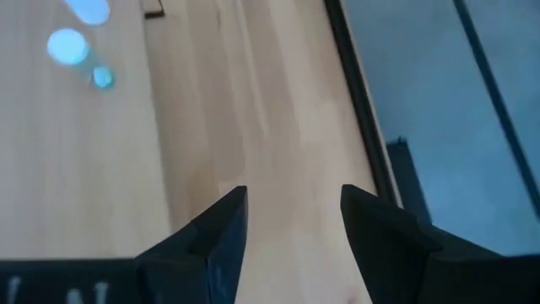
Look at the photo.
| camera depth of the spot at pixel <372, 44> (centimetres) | 146.7 |
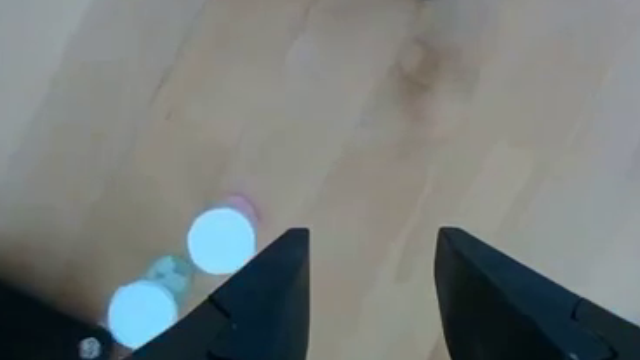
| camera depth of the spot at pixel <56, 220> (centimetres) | 27.7 |
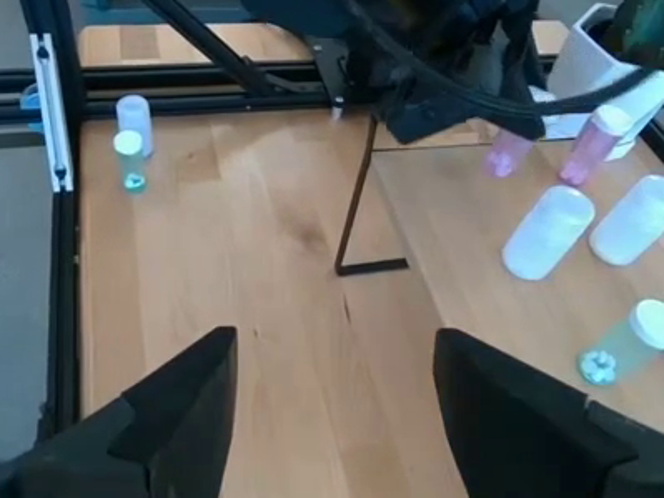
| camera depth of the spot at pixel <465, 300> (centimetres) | 35.5 |
